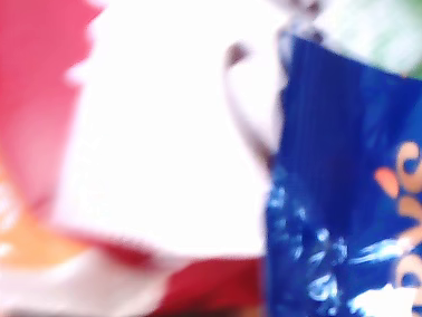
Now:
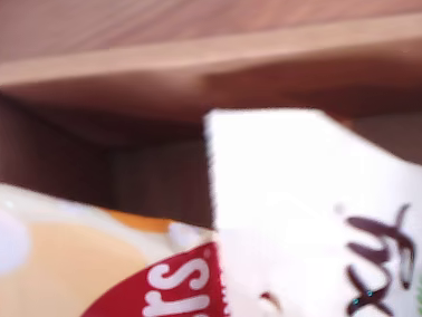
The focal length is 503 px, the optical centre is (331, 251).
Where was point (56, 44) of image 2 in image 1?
out of view
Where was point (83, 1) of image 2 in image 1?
out of view
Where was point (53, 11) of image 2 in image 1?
out of view
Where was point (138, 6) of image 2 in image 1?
out of view
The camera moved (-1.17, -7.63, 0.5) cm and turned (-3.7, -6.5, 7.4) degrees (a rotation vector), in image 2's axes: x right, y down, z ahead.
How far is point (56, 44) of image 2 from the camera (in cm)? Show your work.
In image 1: out of view, so can't triangulate
Depth: about 17.6 cm
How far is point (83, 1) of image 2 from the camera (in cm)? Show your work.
In image 1: out of view, so can't triangulate
Depth: about 17.6 cm
